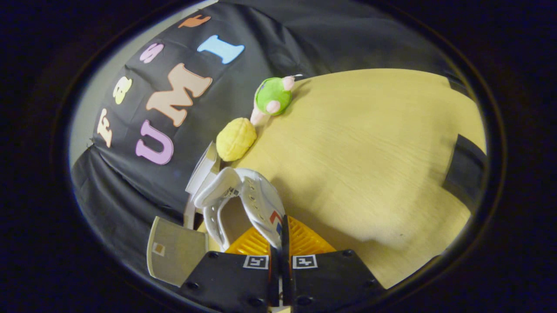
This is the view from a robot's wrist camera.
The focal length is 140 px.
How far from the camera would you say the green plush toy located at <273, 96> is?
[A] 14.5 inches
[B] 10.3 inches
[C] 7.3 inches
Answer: [A] 14.5 inches
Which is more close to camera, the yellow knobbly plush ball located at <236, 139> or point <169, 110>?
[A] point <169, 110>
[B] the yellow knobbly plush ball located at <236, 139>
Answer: [B] the yellow knobbly plush ball located at <236, 139>
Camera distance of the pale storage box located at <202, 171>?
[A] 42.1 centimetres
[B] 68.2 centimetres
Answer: [A] 42.1 centimetres
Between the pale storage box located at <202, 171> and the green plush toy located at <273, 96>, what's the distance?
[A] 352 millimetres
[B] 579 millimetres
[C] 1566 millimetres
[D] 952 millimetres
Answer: [A] 352 millimetres
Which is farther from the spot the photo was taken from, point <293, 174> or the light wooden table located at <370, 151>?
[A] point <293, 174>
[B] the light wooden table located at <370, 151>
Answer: [A] point <293, 174>
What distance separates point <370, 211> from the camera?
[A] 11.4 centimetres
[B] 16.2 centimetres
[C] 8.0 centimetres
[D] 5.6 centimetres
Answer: [A] 11.4 centimetres
